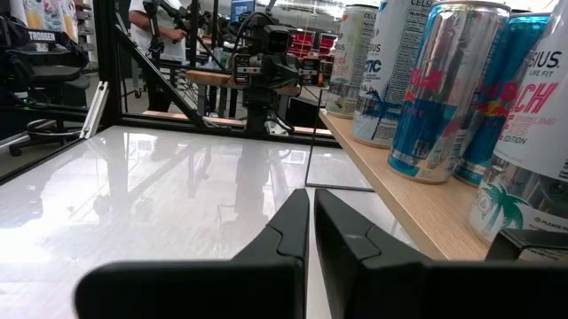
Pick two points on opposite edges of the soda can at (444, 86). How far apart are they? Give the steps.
Physical size ≈ 4.7 cm
Endpoints: (412, 75), (472, 97)
Size in pixels = √((472 − 412)² + (97 − 75)²) = 64 px
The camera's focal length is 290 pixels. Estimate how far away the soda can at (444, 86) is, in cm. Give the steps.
Distance = focal length × physical size / size in pixels = 290 × 4.7 / 64 = 21.3 cm
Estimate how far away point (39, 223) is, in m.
0.34
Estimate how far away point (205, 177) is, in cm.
50.1
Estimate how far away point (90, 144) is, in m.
0.57
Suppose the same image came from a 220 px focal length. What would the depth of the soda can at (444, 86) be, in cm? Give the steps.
Distance = focal length × physical size / size in pixels = 220 × 4.7 / 64 = 16.2 cm
